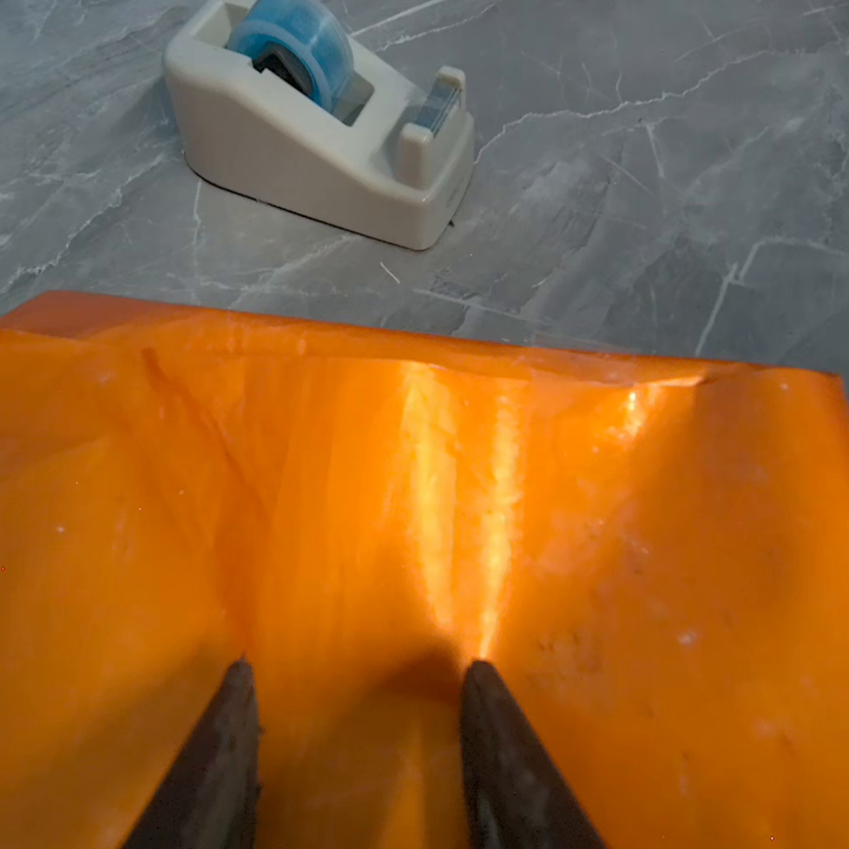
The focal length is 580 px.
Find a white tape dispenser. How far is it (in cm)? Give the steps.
Position in the image: (309, 127)
Opposite edges: (164, 56), (473, 159)
Span in the image = √((473 - 164)² + (159 - 56)²) = 326 px
Actual span ≈ 11.9 cm
Distance = focal length · actual span / span in the image = 580 · 11.9 / 326 = 21.2 cm
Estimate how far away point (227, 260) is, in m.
0.232
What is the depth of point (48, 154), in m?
0.265
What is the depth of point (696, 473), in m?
0.108
